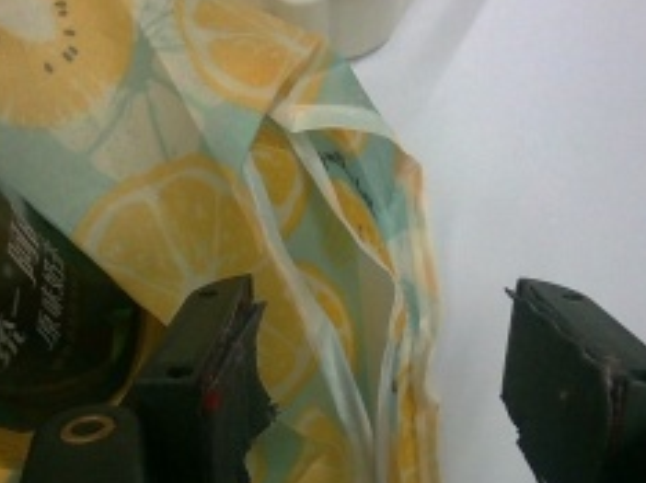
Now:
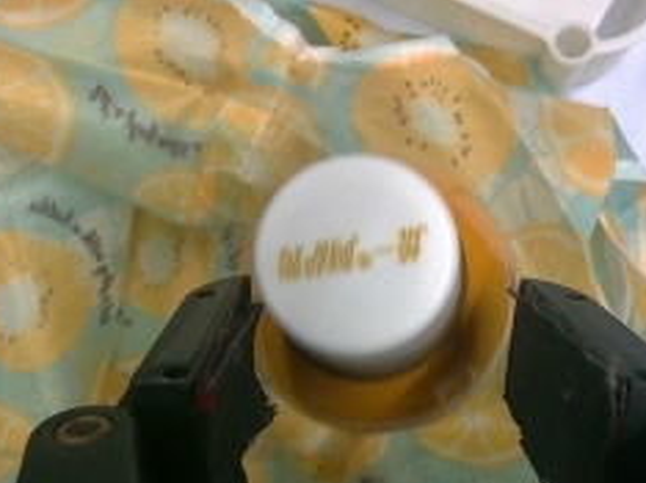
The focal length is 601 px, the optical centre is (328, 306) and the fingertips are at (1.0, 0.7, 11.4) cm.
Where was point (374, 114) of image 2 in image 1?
out of view
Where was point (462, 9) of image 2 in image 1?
out of view
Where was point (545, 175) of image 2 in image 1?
[171, 77]
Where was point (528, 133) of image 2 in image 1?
[151, 21]
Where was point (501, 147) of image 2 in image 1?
[119, 46]
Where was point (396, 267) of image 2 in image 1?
out of view
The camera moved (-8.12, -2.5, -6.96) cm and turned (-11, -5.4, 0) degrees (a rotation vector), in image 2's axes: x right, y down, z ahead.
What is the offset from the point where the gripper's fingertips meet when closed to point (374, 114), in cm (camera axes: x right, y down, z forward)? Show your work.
Match in image 1: out of view, so can't triangulate
Depth by eye ≈ 17.7 cm
Right of the camera = (x - centre x) × depth / focal length = (374 - 328) × 17.7 / 601 = 1.4 cm
Down from the camera = (y - centre y) × depth / focal length = (114 - 306) × 17.7 / 601 = -5.7 cm
From the fingertips = (right, down, depth) - fingertips = (1.4, -5.7, 17.7) - (1.0, 0.7, 11.4) = (0.4, -6.4, 6.3) cm
Would the fingertips close on that exact spot? no
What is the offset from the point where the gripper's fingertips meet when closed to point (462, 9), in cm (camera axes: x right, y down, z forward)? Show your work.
Match in image 1: out of view, so can't triangulate
Depth by eye ≈ 22.5 cm
Right of the camera = (x - centre x) × depth / focal length = (462 - 328) × 22.5 / 601 = 5.0 cm
Down from the camera = (y - centre y) × depth / focal length = (9 - 306) × 22.5 / 601 = -11.1 cm
From the fingertips = (right, down, depth) - fingertips = (5.0, -11.1, 22.5) - (1.0, 0.7, 11.4) = (4.0, -11.8, 11.1) cm
Would the fingertips close on that exact spot? no
